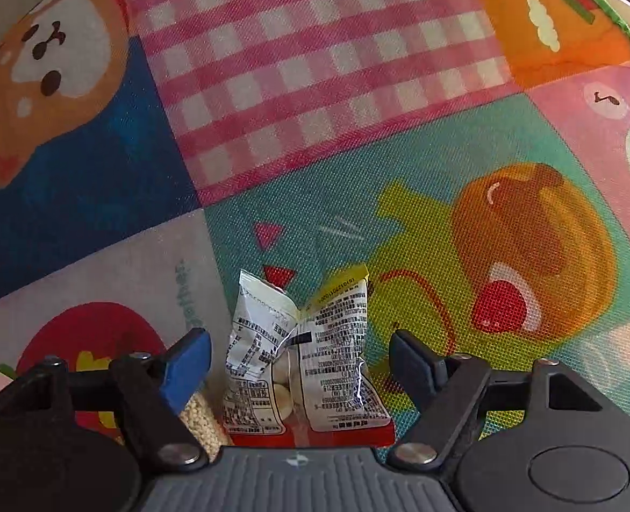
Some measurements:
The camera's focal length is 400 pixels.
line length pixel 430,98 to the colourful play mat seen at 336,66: 5.5 cm
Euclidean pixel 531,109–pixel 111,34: 24.6 cm
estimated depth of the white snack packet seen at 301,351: 14.9 cm
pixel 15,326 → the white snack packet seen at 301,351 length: 19.1 cm
